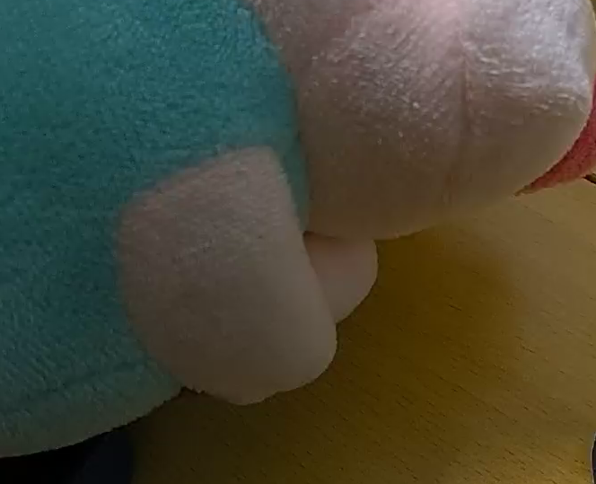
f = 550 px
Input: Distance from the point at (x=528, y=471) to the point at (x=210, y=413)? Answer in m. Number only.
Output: 0.067
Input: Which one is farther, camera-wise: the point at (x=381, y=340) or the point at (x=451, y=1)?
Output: point at (x=381, y=340)
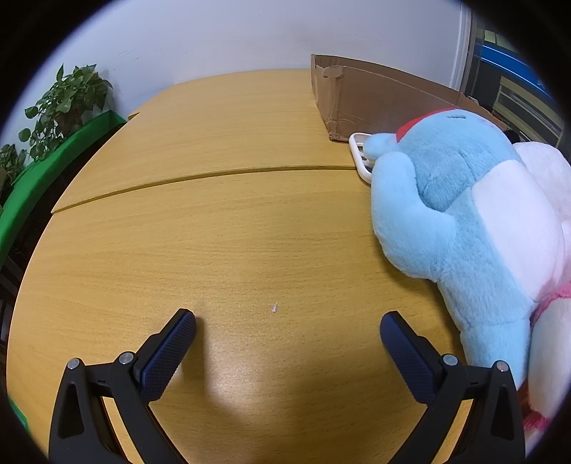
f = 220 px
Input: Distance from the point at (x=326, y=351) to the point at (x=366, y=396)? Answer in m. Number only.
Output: 0.036
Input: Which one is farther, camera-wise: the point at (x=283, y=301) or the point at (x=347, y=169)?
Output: point at (x=347, y=169)
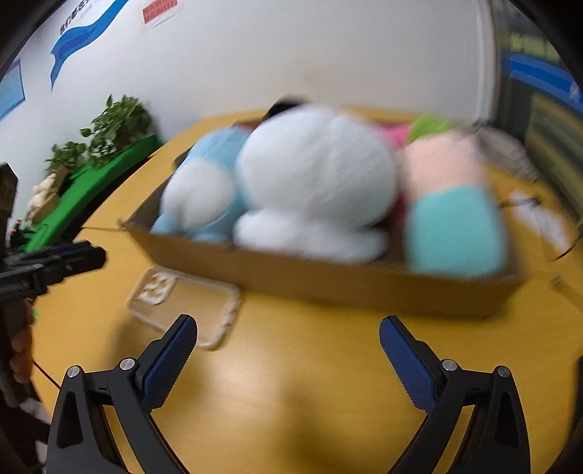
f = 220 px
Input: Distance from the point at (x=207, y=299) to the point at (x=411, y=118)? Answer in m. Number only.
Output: 0.864
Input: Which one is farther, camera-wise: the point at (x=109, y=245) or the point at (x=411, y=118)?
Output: point at (x=411, y=118)
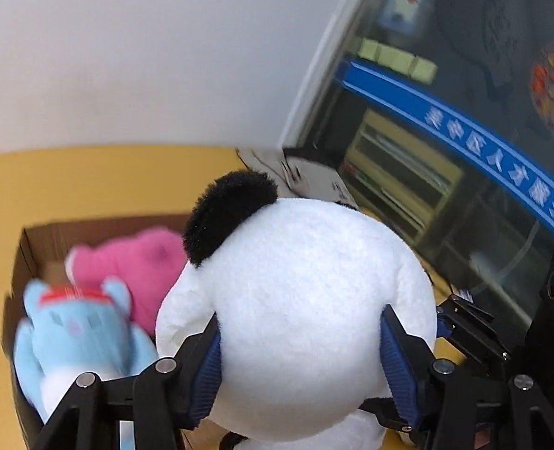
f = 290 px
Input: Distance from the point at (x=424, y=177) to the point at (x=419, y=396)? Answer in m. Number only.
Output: 0.863
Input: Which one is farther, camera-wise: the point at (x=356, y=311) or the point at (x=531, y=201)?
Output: point at (x=531, y=201)
